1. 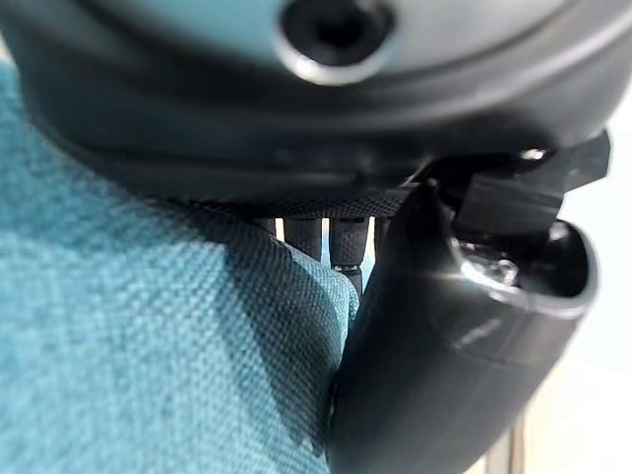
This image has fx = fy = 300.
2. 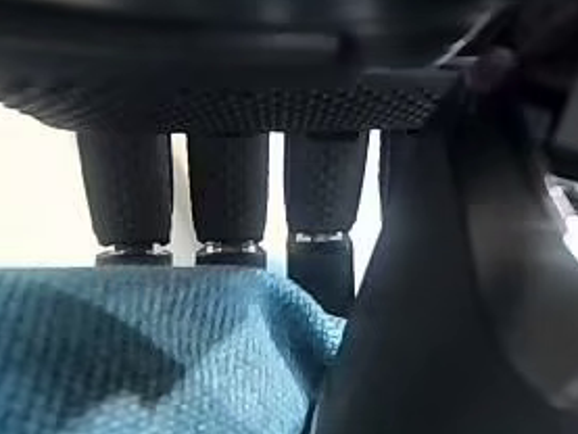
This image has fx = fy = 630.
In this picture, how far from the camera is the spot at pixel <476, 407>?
2.7 inches
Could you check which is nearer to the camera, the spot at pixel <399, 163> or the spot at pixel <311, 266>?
The spot at pixel <399, 163>
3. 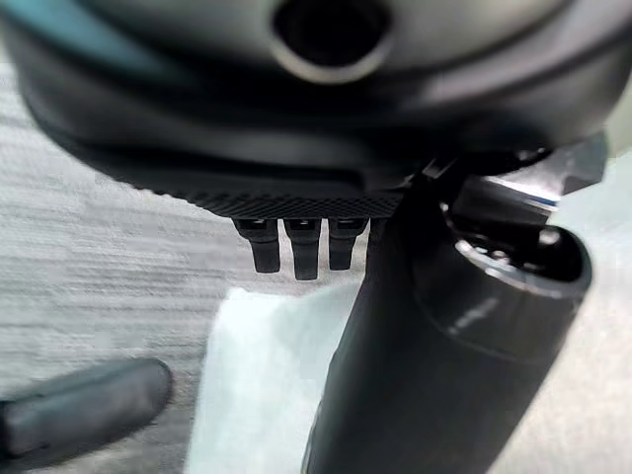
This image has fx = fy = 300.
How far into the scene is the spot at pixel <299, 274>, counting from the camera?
7.8 inches
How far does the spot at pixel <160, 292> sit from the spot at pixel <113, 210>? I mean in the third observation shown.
6.3 inches
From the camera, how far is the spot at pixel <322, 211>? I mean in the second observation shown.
5.3 inches
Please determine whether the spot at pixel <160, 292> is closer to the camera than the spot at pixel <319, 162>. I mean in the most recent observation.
No
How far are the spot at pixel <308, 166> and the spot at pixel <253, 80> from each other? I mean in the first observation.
0.7 inches
